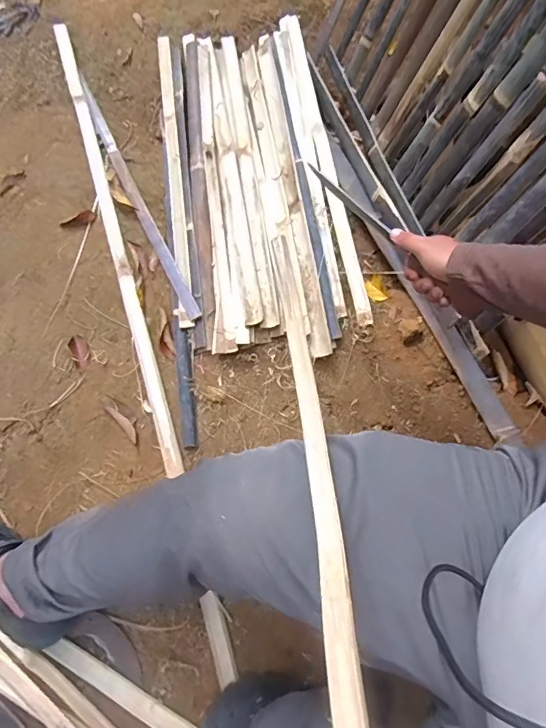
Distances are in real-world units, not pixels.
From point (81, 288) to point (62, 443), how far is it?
13.20 inches

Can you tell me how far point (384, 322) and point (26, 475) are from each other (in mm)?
763

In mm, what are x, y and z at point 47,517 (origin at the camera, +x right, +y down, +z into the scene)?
(-414, 283, 835)

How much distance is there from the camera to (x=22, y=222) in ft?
3.416

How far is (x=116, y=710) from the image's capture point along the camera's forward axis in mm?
734

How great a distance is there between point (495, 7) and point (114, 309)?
88.3 centimetres

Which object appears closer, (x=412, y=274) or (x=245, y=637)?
(x=412, y=274)

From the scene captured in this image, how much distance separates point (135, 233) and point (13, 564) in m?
0.688

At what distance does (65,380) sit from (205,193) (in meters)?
0.525

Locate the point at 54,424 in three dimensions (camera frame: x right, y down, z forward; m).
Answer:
(-0.431, 0.120, 0.892)

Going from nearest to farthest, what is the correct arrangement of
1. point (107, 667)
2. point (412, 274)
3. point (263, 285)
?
point (412, 274)
point (107, 667)
point (263, 285)

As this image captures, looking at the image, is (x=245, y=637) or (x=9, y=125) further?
(x=9, y=125)

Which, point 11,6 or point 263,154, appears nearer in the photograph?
point 263,154

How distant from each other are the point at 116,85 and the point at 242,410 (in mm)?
945

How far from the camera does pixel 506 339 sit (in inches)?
34.10

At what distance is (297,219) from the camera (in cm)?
100.7

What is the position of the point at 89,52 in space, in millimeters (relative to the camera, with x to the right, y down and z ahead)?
(-496, -844, 1226)

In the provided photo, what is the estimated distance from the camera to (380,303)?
0.949m

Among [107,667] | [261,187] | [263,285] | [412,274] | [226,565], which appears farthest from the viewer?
[261,187]

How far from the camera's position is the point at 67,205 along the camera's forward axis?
1057 millimetres

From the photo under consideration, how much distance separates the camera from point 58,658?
735 millimetres

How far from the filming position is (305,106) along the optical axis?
111.4cm

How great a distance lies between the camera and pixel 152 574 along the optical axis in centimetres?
52.9
